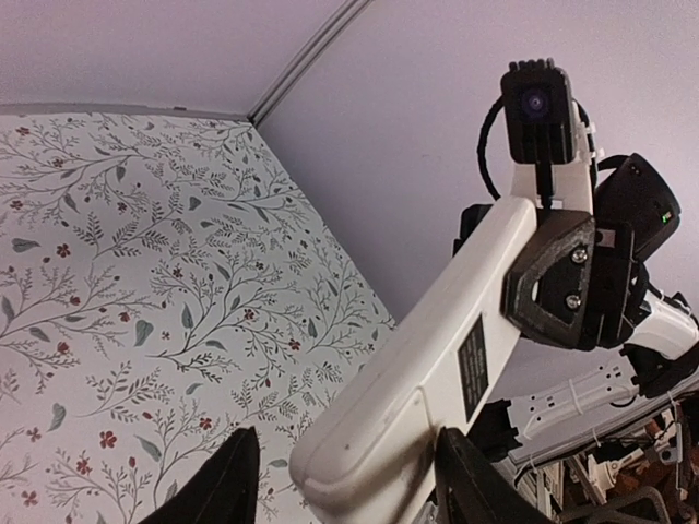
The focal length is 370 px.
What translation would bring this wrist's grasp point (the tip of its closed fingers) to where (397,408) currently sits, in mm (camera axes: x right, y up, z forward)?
(11, 20, -18)

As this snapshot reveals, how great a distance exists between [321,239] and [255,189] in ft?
0.510

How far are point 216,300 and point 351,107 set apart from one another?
494 mm

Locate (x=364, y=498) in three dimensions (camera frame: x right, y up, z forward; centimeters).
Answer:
(0.4, -5.3, 7.0)

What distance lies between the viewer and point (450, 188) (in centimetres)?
67.3

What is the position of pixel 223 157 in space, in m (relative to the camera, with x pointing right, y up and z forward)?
(-0.218, 0.175, 0.623)

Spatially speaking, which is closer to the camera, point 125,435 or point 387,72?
point 125,435

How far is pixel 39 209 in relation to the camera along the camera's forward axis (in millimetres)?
316

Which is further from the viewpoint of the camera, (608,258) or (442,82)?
(442,82)

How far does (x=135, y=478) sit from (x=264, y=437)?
6.11 inches

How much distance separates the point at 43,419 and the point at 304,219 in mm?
546

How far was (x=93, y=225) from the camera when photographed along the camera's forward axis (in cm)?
36.3

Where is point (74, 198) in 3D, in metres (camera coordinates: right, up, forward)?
(-0.323, 0.069, 0.360)

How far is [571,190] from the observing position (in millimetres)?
172

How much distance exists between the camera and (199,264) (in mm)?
453

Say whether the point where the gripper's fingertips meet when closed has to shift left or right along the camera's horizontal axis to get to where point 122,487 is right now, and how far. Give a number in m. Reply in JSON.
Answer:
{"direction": "left", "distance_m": 0.192}

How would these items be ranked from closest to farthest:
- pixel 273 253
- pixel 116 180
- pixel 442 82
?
pixel 116 180, pixel 273 253, pixel 442 82

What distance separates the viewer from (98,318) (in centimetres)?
31.4

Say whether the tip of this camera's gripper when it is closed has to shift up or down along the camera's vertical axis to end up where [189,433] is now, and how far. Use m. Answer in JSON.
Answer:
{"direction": "down", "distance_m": 0.122}

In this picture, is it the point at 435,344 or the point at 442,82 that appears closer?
the point at 435,344

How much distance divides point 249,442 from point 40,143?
49.0cm

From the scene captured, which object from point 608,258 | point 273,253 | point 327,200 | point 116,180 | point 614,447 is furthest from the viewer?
point 614,447

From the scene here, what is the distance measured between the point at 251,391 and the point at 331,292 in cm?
25.6

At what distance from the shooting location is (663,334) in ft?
0.911

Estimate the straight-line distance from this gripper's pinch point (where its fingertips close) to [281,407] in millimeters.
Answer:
355

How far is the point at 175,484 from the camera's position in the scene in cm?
27.3

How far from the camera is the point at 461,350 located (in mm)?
94
